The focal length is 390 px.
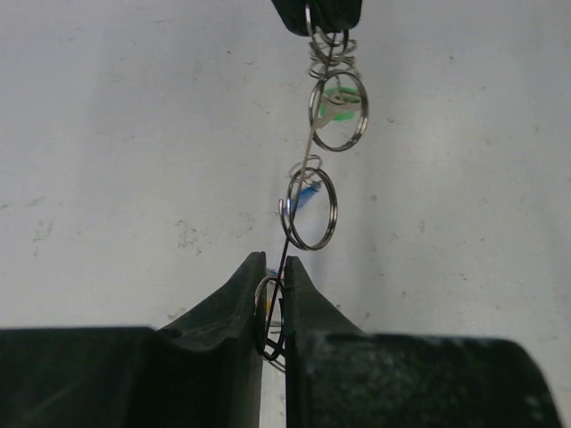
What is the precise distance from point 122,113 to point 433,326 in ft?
1.14

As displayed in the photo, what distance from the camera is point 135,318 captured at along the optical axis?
12.21 inches

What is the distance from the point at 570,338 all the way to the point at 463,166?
14.7cm

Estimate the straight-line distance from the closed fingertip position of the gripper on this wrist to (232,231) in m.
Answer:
0.18

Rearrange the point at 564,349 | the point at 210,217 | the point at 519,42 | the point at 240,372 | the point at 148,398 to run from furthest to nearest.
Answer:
the point at 519,42 → the point at 210,217 → the point at 564,349 → the point at 240,372 → the point at 148,398

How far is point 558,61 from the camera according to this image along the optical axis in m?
0.34

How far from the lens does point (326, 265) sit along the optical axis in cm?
30.4

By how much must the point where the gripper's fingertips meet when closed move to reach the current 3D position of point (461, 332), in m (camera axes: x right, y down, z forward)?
(0.129, 0.066, 0.123)

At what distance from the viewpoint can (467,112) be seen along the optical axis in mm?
338

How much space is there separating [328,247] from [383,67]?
0.611 feet

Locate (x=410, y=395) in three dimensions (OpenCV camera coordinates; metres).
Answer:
(0.010, 0.014, 0.030)

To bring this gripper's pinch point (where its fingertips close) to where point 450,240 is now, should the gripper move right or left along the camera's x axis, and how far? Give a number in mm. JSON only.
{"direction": "right", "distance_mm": 131}

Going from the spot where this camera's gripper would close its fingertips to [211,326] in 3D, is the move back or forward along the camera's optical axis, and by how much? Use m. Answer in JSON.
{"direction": "back", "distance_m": 0.070}

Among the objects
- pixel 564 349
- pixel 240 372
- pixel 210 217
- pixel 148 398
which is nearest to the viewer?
pixel 148 398

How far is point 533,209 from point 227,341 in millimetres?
309

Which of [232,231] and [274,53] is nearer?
[232,231]

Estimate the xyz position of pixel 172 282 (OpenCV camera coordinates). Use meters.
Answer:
(-0.093, 0.056, 0.317)

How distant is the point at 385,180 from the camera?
32.4cm

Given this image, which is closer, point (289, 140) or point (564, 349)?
point (564, 349)

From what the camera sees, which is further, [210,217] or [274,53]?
[274,53]

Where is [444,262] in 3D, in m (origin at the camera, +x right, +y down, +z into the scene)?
(0.122, 0.037, 0.292)

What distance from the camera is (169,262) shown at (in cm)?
32.4

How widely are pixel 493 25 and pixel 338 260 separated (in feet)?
0.92

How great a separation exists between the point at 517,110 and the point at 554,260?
5.31 inches

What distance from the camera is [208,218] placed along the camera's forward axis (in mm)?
335

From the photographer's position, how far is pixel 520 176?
30.9 cm

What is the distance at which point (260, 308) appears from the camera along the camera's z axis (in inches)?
4.11
